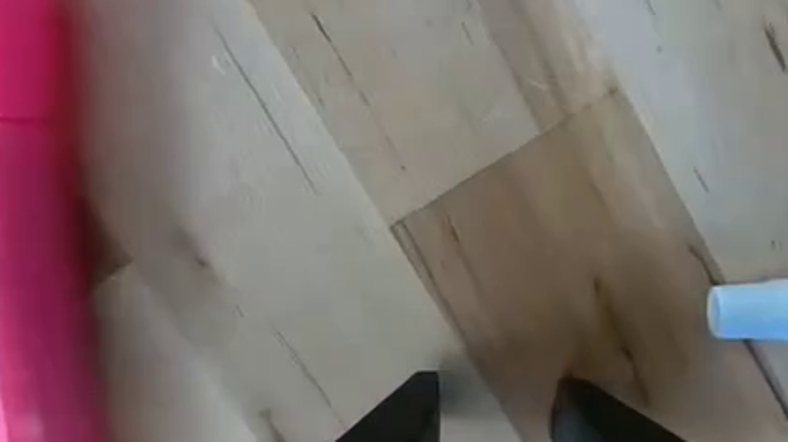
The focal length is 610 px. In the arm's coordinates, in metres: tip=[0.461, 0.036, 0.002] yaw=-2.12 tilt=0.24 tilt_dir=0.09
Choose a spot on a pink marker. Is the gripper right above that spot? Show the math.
Pink marker: pixel (6, 238)
Spot straight below the gripper: (512, 407)
Gap right in the picture ≈ -0.083 m
Gap up in the picture ≈ 0.030 m
Picture right, in the arm's axes = (cos(yaw), sin(yaw)) = (cos(-2.12), sin(-2.12)) = (-0.522, -0.853)
Picture up, in the arm's axes = (-sin(yaw), cos(yaw)) = (0.853, -0.522)
Move = gap right × picture right + gap up × picture up = -0.083 × (-0.522, -0.853) + 0.030 × (0.853, -0.522) = (0.069, 0.055) m
Target = tip + move = (0.461, 0.036) + (0.069, 0.055) = (0.530, 0.091) m
Distance to move = √(0.069² + 0.055²) = 0.088 m
Lined up (within 0.02 m)? 0.088 ≥ 0.02, so no
